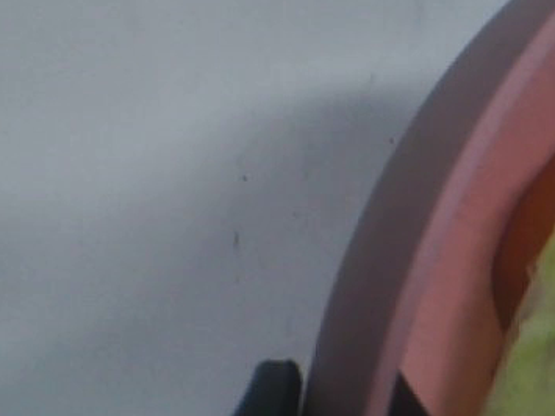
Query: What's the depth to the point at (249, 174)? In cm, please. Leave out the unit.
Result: 27.7
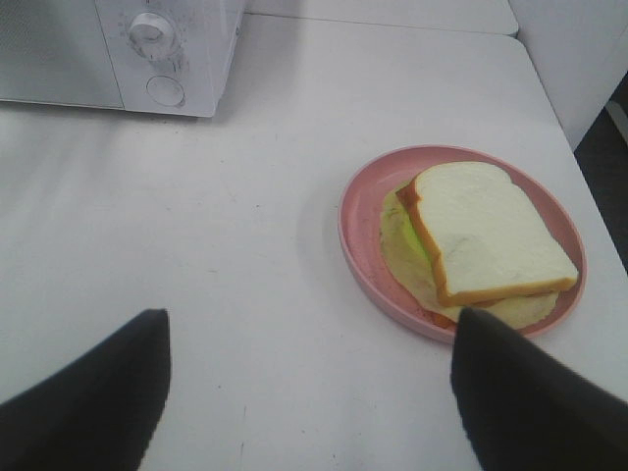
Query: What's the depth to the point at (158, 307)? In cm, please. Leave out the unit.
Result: 38.9
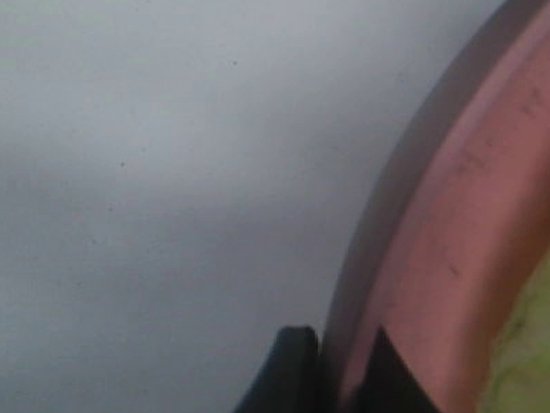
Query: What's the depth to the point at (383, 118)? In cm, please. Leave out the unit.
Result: 25.4
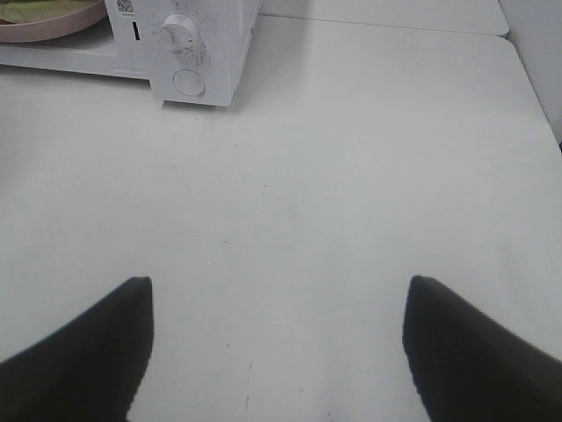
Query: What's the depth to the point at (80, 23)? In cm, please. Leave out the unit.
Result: 51.5
